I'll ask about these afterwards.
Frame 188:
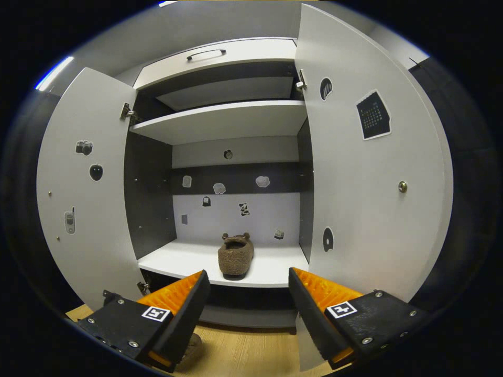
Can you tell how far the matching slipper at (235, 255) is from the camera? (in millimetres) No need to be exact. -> The depth of the matching slipper at (235, 255) is 371 millimetres.
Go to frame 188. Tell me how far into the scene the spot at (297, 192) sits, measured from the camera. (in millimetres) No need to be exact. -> The picture puts the spot at (297, 192) at a depth of 598 millimetres.
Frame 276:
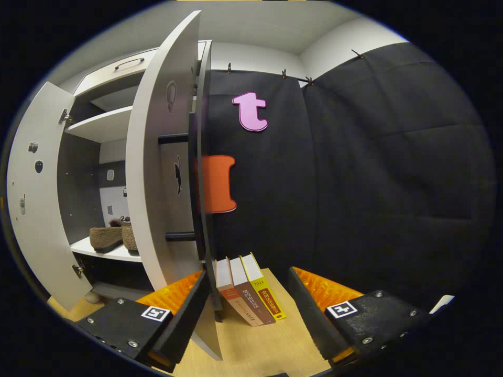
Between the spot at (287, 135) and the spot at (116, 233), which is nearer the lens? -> Comparing how far the spot at (116, 233) and the spot at (287, 135) are from the camera, the nearer is the spot at (116, 233).
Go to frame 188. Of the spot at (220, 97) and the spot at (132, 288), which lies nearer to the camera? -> Between the spot at (220, 97) and the spot at (132, 288), the one that comes first in depth is the spot at (132, 288).
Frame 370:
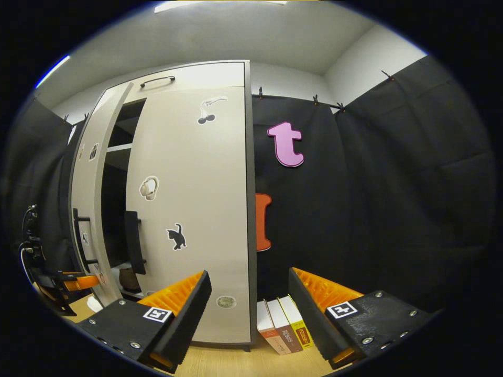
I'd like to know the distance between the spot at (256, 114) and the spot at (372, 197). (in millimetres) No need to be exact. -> The spot at (372, 197) lies at a distance from the spot at (256, 114) of about 768 millimetres.
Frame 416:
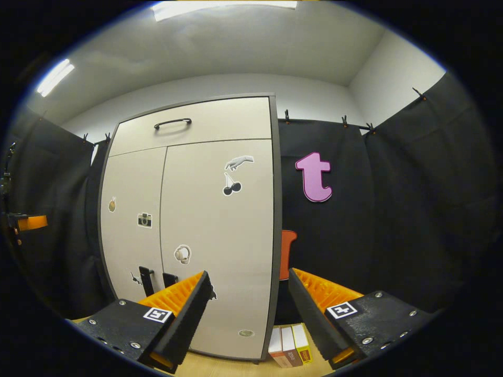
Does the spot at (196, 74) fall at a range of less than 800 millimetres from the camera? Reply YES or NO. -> NO.
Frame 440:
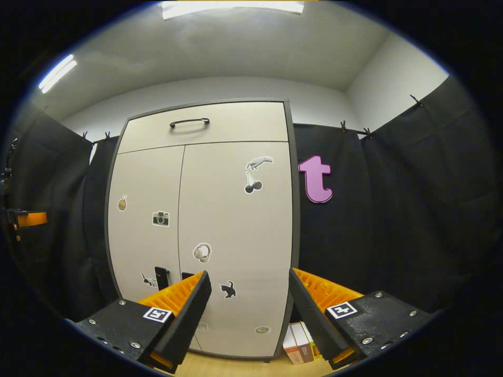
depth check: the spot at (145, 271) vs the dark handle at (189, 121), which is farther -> Of the spot at (145, 271) and the dark handle at (189, 121), the one farther from the camera is the dark handle at (189, 121).
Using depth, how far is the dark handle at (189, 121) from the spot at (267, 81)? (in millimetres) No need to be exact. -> The actual distance between the dark handle at (189, 121) and the spot at (267, 81) is close to 1729 millimetres.
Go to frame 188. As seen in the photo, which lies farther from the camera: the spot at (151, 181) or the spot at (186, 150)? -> Between the spot at (151, 181) and the spot at (186, 150), the object deeper in the scene is the spot at (186, 150).
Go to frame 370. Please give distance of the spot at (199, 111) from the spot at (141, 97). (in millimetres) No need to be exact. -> The real-world distance between the spot at (199, 111) and the spot at (141, 97) is approximately 204 millimetres.
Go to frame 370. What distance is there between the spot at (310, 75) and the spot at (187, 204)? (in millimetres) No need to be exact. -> The segment joining the spot at (310, 75) and the spot at (187, 204) has a length of 2091 millimetres.
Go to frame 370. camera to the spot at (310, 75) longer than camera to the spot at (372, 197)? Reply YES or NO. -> YES.
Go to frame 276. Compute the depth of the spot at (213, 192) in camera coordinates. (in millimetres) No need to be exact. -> Seen from the camera, the spot at (213, 192) lies at a depth of 665 millimetres.
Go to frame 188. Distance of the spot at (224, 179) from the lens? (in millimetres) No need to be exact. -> The camera sees the spot at (224, 179) at a depth of 634 millimetres.
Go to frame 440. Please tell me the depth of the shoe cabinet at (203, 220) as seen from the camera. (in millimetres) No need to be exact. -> The shoe cabinet at (203, 220) is at a depth of 333 millimetres.
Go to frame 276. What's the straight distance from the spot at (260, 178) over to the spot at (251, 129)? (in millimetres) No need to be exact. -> A string stretched from the spot at (260, 178) to the spot at (251, 129) would measure 256 millimetres.
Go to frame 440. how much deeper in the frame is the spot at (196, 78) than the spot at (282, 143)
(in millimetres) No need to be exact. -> The range offset of the spot at (196, 78) beyond the spot at (282, 143) is 1217 millimetres.
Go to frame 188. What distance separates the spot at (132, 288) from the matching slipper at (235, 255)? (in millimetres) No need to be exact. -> As the crow flies, the spot at (132, 288) to the matching slipper at (235, 255) is 385 millimetres.
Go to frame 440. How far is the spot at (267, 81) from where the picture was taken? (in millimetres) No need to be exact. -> The camera sees the spot at (267, 81) at a depth of 1581 millimetres.
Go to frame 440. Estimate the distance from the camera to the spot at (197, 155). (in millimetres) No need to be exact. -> By my estimate, the spot at (197, 155) is 370 millimetres from the camera.
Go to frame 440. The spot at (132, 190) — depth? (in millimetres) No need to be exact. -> The z-distance from the camera to the spot at (132, 190) is 352 millimetres.
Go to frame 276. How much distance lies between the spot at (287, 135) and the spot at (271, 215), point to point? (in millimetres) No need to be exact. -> The distance separating the spot at (287, 135) and the spot at (271, 215) is roughly 443 millimetres.
